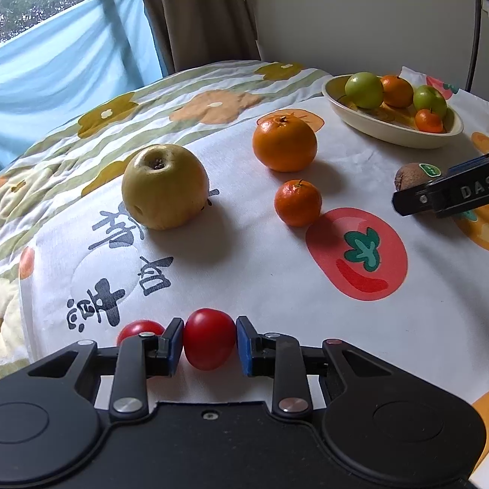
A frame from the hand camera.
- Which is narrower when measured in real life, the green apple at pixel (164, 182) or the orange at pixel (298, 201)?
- The orange
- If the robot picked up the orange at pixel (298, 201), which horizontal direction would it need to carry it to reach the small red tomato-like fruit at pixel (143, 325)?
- Left
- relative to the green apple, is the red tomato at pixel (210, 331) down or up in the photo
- Down
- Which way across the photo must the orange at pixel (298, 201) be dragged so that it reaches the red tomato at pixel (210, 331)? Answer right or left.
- Left
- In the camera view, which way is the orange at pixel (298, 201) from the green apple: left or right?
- Right
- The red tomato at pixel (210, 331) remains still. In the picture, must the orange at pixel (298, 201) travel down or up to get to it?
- Down
